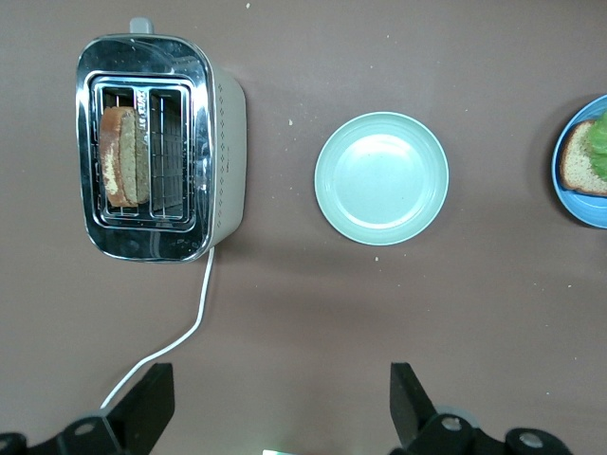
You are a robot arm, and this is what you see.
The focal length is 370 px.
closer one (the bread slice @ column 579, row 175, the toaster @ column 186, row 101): The toaster
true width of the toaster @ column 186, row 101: 21 centimeters
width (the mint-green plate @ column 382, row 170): 20 centimeters
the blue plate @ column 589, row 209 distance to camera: 55 centimeters
